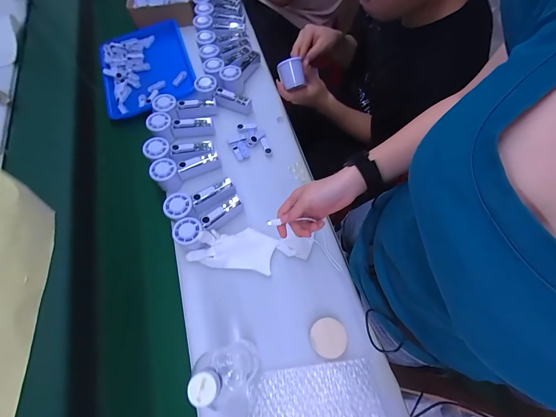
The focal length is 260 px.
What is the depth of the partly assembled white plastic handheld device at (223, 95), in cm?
67.7
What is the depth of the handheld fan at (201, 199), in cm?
56.0
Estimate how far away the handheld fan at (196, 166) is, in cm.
59.5
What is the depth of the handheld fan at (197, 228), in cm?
53.9
